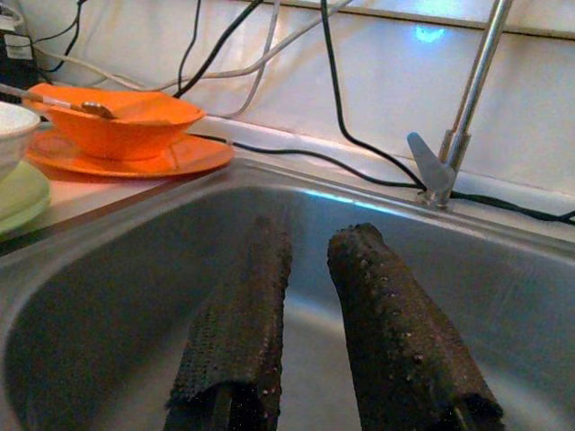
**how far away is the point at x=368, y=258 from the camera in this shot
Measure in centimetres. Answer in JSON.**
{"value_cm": 8}

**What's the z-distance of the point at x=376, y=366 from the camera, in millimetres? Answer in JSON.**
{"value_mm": 66}

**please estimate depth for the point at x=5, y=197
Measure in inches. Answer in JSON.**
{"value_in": 9}

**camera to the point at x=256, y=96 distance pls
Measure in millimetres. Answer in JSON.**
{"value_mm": 509}

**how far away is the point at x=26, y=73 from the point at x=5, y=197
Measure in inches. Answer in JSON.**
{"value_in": 19}

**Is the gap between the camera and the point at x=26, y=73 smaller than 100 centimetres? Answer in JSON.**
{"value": true}

